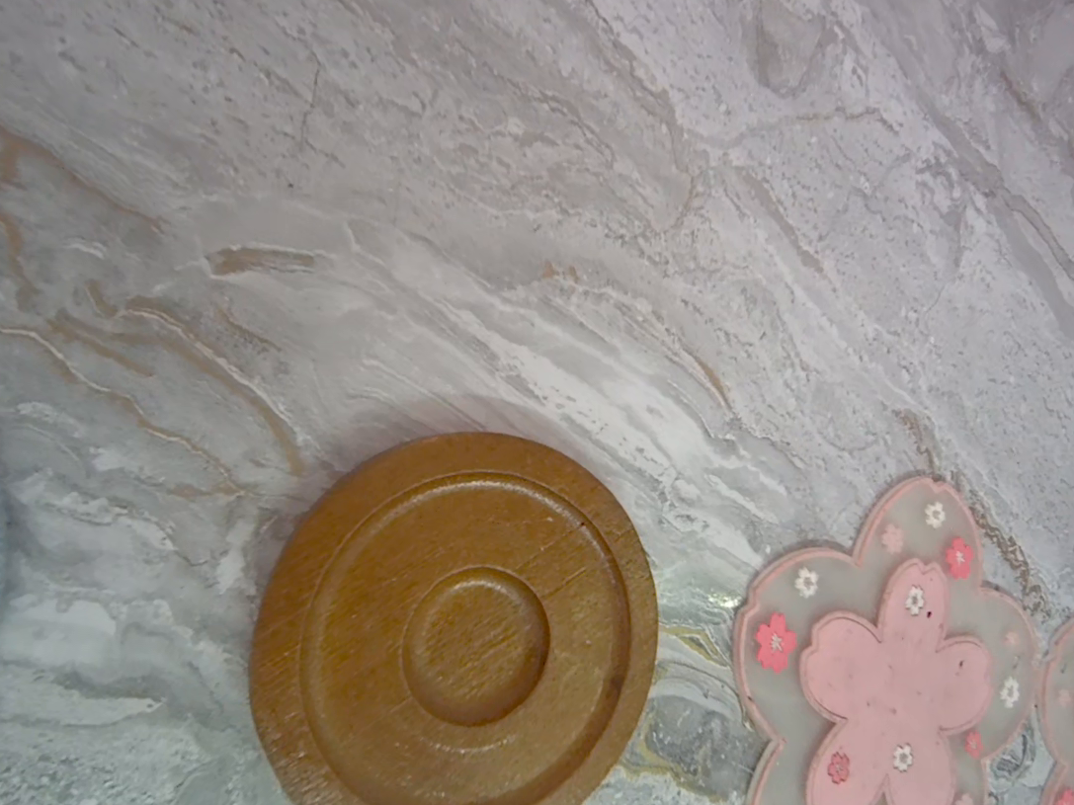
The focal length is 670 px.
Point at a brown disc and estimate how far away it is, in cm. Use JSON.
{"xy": [453, 650], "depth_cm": 18.2}
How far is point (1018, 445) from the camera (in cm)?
27.9
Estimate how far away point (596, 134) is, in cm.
20.0
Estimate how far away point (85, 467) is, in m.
0.153
